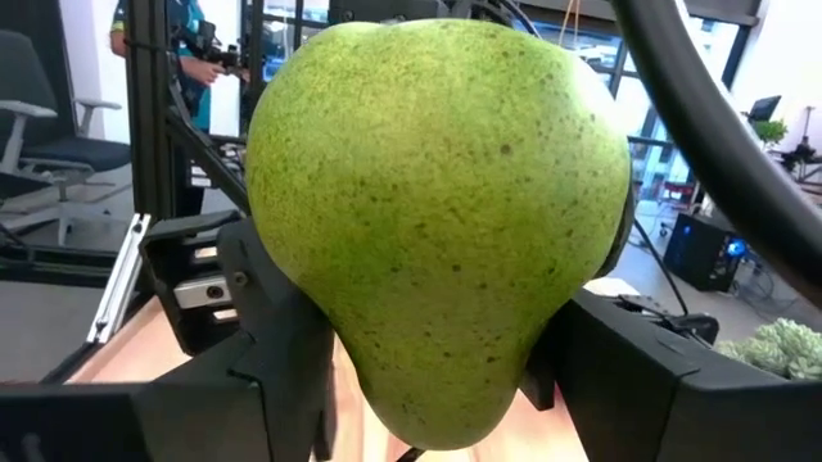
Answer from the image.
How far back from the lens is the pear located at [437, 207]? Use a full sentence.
The pear located at [437, 207] sits 6.9cm from the camera.
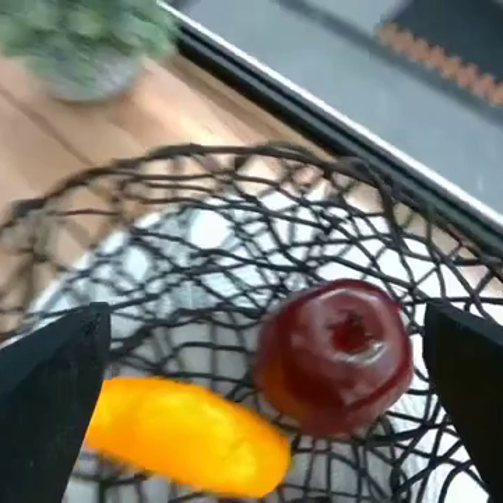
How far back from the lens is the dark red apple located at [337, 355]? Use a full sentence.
The dark red apple located at [337, 355] sits 21.9cm from the camera.
